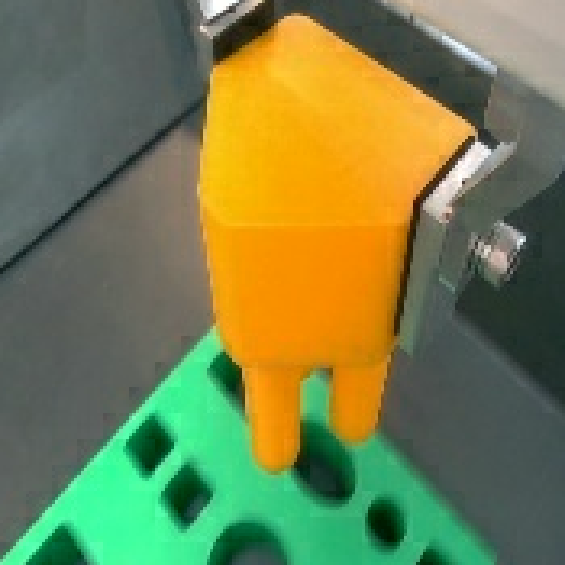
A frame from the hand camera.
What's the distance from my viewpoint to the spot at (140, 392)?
41.9 centimeters.

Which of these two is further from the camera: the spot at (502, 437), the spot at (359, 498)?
The spot at (502, 437).

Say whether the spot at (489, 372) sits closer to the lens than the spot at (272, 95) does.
No.

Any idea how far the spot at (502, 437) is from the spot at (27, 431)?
38.3 centimeters.

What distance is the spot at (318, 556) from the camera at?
30.7 centimeters.

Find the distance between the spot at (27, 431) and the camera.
40.5 centimeters.

